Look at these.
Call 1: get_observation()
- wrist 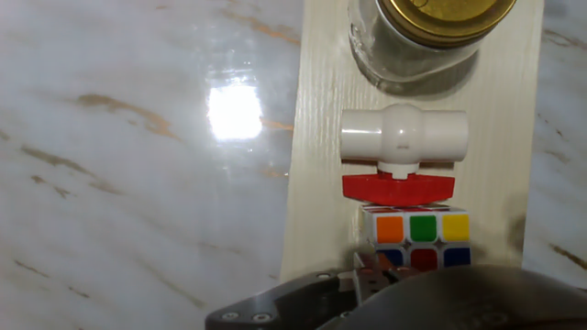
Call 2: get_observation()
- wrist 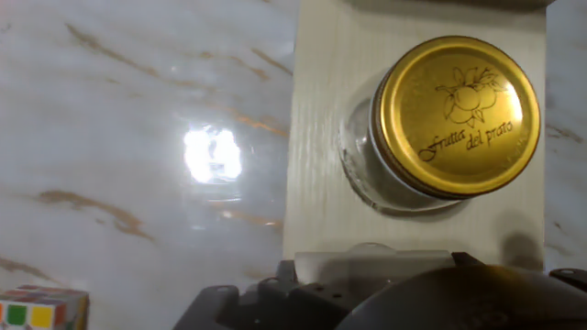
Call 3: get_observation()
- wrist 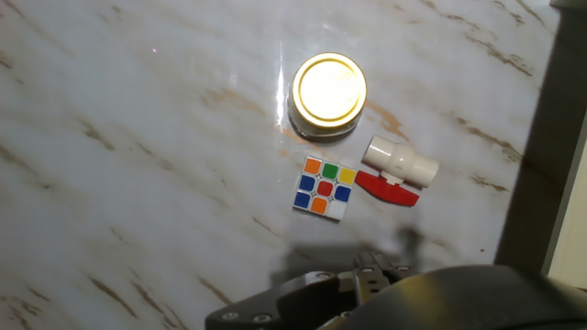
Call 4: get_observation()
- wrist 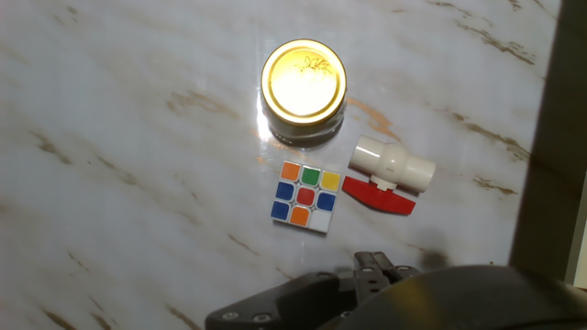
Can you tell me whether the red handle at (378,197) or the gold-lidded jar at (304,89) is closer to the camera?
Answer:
gold-lidded jar
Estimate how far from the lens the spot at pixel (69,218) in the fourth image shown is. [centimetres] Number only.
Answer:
42.4
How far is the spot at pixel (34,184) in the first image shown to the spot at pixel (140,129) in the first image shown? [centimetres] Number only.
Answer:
11.8
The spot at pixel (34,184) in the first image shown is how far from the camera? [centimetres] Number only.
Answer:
41.3
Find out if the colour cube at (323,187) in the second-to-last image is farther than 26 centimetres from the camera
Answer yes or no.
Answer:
Yes.
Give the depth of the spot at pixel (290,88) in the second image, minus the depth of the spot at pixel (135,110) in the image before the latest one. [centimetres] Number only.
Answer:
-7.7
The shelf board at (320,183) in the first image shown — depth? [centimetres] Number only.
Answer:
28.9
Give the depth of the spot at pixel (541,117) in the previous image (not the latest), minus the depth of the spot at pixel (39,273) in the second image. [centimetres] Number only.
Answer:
10.9
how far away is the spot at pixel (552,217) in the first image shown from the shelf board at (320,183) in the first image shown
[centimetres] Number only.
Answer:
28.3
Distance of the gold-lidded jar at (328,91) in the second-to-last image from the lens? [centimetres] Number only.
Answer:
39.3
